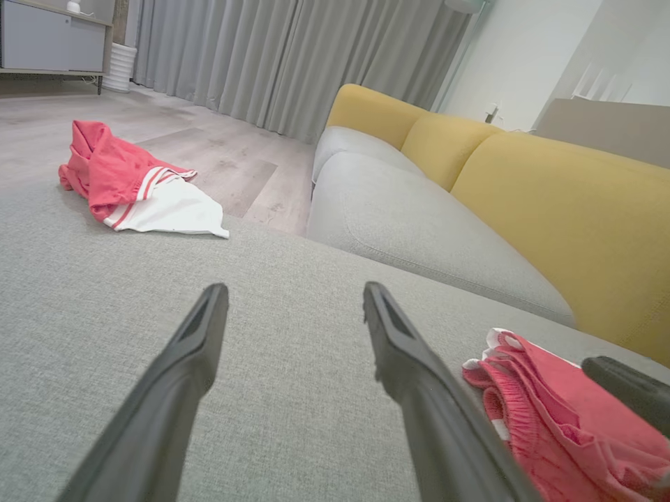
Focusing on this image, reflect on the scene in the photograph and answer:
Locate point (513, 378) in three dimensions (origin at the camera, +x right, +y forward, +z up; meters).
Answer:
(0.131, 0.262, -0.095)

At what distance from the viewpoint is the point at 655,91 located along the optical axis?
5.114ft

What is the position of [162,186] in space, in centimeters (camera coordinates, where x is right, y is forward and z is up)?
(-20.8, 39.4, 7.9)

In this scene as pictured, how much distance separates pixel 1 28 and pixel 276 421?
2.34 m

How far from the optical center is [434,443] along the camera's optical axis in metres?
0.06

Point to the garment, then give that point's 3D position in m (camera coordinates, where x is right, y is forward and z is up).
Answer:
(551, 419), at (0.142, 0.232, -0.111)

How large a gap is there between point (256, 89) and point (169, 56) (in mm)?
928

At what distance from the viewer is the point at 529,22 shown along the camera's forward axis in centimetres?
222.7

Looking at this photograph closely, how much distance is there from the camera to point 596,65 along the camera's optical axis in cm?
171.8

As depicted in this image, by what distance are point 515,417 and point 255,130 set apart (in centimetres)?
346.4

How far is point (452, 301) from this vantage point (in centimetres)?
45.6

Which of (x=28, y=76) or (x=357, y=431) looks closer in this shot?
(x=357, y=431)

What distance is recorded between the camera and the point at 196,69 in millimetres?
3355

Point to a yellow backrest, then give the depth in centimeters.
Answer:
(581, 222), 92.0 centimeters

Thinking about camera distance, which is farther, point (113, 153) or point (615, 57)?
point (615, 57)

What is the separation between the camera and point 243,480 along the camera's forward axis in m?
0.17

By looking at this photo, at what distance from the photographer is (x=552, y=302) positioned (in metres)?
0.76

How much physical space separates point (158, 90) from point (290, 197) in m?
2.63
